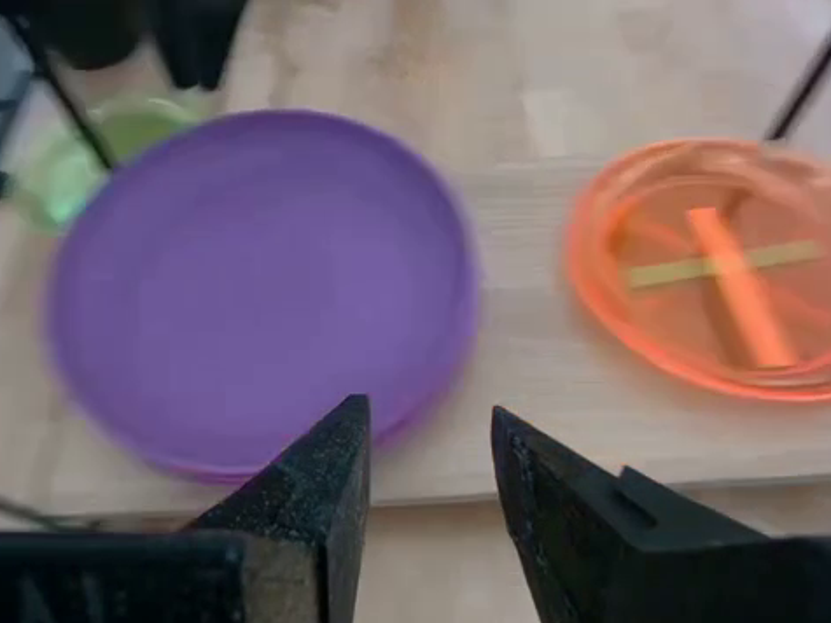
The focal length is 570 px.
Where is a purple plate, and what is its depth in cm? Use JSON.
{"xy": [259, 279], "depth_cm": 27.9}
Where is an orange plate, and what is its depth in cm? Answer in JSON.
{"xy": [663, 319], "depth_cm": 26.7}
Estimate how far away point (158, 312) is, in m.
0.270
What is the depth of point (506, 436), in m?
0.093
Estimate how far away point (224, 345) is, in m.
0.261
